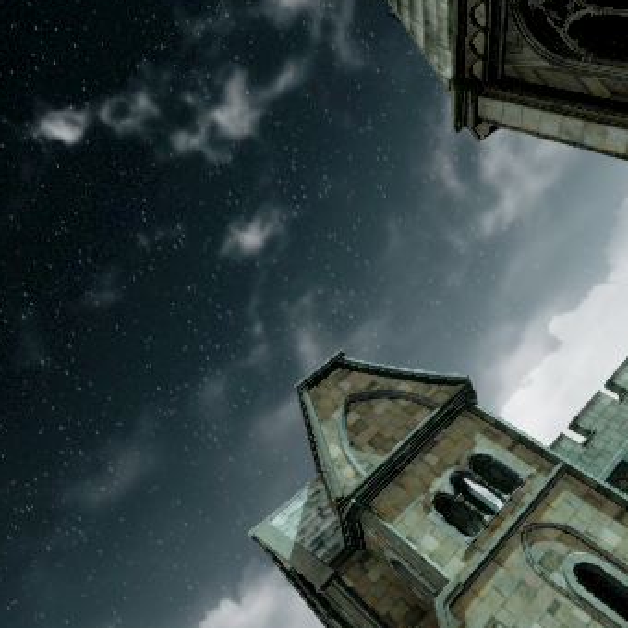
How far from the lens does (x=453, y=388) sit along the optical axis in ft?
70.9

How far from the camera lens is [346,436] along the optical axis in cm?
2084

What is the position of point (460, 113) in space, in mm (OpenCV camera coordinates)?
(3163, -4268, 12466)

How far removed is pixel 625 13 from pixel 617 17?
545 centimetres

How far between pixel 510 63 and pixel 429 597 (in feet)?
50.0

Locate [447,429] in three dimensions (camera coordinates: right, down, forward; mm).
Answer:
(4748, 4037, 20739)

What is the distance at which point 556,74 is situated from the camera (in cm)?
1155

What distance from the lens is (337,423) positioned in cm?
2118

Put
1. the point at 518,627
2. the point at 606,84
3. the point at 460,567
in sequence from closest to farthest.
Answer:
1. the point at 606,84
2. the point at 518,627
3. the point at 460,567

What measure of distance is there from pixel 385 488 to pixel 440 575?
3.27 metres

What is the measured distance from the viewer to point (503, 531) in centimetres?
1763

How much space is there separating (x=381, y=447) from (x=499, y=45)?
13.3m

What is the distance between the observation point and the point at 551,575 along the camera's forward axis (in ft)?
54.9

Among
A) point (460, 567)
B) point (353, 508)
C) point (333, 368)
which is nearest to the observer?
point (460, 567)

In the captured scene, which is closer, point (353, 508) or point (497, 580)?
point (497, 580)

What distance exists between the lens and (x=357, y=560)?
2025 centimetres

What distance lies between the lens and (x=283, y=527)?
23.0 m

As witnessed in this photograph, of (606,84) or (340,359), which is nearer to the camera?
(606,84)

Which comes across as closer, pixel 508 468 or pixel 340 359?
pixel 508 468

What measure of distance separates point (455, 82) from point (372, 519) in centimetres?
1295

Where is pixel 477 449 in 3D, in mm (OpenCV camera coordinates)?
(5556, 4561, 19930)

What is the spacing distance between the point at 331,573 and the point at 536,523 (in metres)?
6.74

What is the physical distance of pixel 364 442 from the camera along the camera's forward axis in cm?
2079
